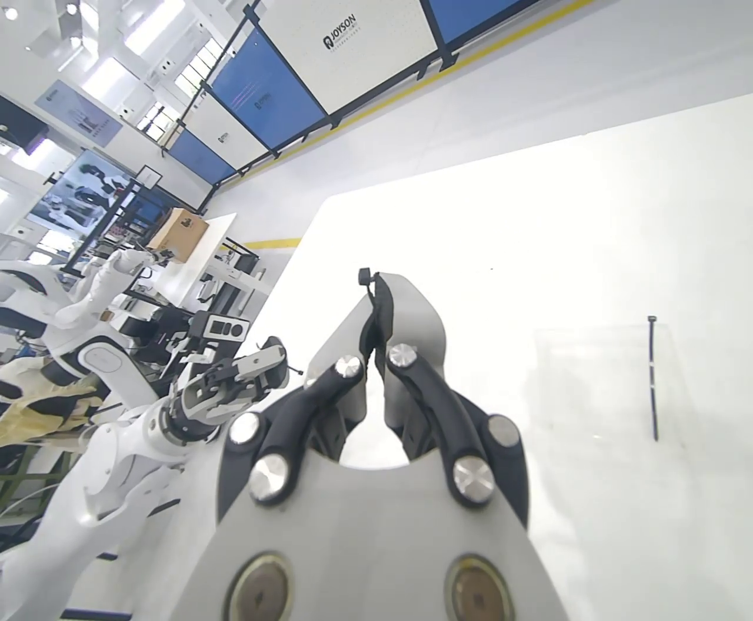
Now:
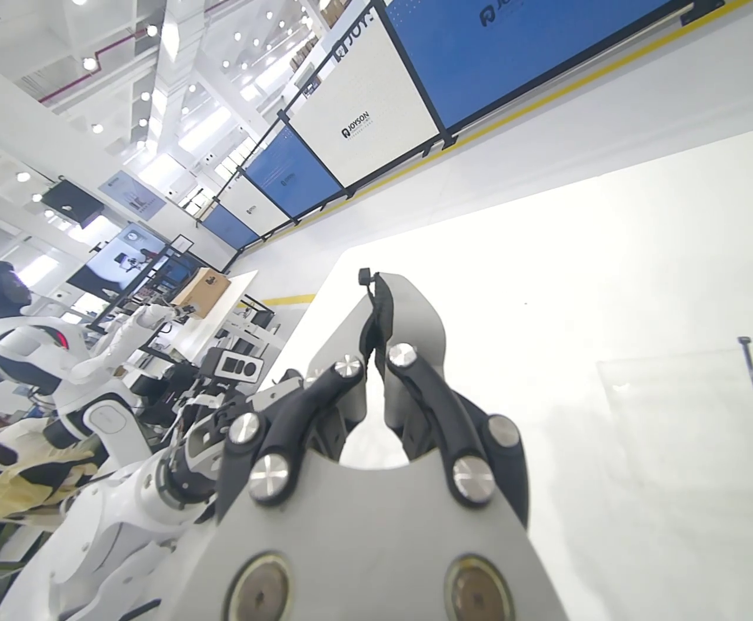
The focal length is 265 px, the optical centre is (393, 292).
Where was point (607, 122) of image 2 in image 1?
[623, 52]
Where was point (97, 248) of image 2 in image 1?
[52, 179]
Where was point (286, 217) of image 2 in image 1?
[264, 149]
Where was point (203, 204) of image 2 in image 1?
[167, 128]
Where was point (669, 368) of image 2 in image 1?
[595, 337]
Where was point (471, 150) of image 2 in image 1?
[471, 75]
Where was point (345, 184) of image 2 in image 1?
[329, 111]
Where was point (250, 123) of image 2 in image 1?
[212, 18]
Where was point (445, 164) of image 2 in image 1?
[442, 90]
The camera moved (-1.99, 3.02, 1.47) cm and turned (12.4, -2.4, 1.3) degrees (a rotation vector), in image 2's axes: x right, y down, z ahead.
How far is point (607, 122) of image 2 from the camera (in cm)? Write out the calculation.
In image 1: (623, 52)
Lens distortion: small
Corrected for the turn = (623, 52) rotated by (-12.4, 2.4, -1.3) degrees = (602, 130)
Shift in y = 130 - 122 = 8 px, too small to triangulate
Estimated depth: about 141.9 cm
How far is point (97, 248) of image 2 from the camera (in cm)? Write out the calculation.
In image 1: (52, 179)
Lens distortion: small
Corrected for the turn = (52, 179) rotated by (-12.4, 2.4, -1.3) degrees = (97, 252)
Shift in y = 252 - 248 = 4 px, too small to triangulate
Estimated depth: about 363.0 cm
